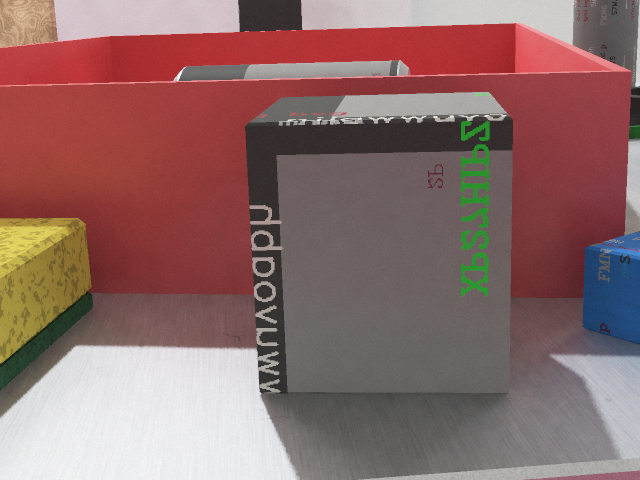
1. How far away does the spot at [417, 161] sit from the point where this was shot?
Roughly 9.1 inches from the viewpoint.
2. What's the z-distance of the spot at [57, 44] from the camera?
The camera is 31.8 inches from the spot at [57, 44].
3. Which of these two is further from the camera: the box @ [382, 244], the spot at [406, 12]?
The spot at [406, 12] lies farther out.
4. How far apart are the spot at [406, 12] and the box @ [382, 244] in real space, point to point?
They're about 235.6 inches apart.
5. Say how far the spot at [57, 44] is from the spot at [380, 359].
About 25.4 inches, straight-line.
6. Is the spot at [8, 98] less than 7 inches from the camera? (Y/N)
N
